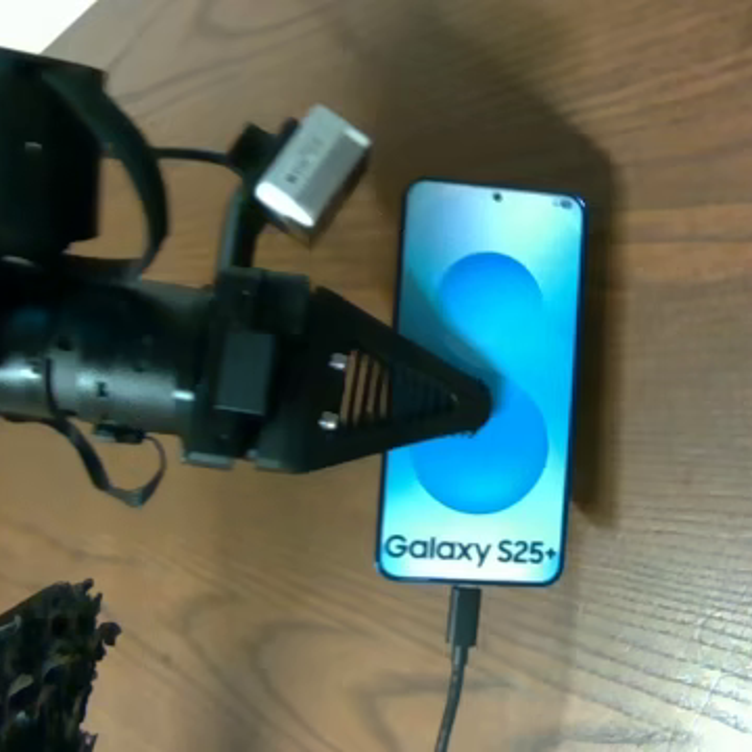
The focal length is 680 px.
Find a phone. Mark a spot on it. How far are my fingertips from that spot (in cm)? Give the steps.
Where the fingertips would meet: pixel (401, 621), depth: about 9.5 cm
Phone: pixel (473, 521), depth: about 25.8 cm
Forward = object depth - fingertip depth = 25.8 - 9.5 = 16.3 cm
Right of the fingertips: about 2.7 cm
Down from the fingertips: about 2.2 cm
Distance = sqrt(forward^2 + right^2 + down^2) = sqrt(16.3^2 + 2.7^2 + 2.2^2) = 16.7 cm
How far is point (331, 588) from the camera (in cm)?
40.6
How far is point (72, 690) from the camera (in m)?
0.091
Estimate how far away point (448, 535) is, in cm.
25.8
